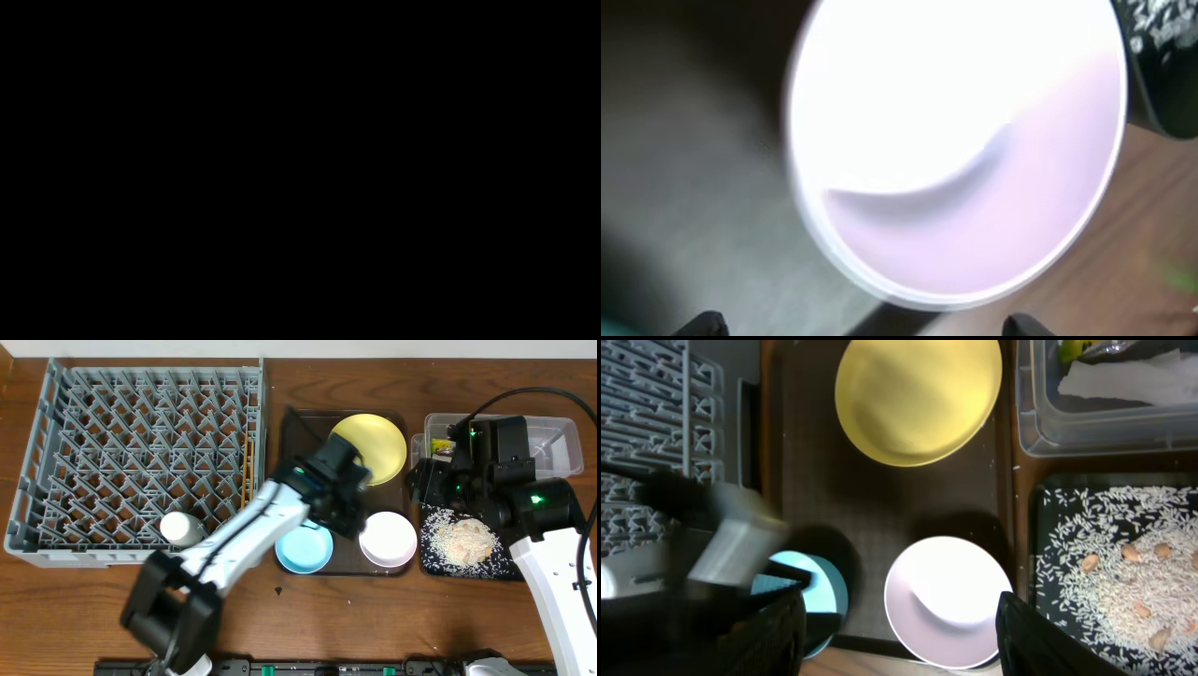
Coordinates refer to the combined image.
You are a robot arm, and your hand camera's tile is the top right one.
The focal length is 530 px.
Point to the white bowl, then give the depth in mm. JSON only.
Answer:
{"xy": [960, 108], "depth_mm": 209}

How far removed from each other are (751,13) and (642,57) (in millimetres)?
37

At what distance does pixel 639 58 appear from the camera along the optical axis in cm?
15.6

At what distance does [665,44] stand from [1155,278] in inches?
10.74

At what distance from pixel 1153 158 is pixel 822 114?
187 mm

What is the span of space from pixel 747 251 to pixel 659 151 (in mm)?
46

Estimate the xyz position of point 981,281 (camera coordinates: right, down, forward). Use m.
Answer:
(0.028, 0.039, 0.186)

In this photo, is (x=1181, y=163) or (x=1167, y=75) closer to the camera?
(x=1167, y=75)

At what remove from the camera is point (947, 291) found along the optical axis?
178mm

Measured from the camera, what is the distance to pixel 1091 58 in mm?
194

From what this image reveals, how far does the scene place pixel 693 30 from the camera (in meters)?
0.162

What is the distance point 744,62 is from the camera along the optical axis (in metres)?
0.171

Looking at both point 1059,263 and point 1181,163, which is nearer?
point 1059,263

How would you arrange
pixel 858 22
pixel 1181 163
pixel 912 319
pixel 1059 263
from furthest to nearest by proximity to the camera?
pixel 1181 163 > pixel 1059 263 > pixel 912 319 > pixel 858 22

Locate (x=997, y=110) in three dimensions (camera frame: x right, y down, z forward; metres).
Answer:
(0.039, -0.023, 0.214)

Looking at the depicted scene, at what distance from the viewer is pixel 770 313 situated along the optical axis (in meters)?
0.194

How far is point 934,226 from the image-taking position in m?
0.202

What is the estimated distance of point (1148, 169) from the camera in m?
0.279
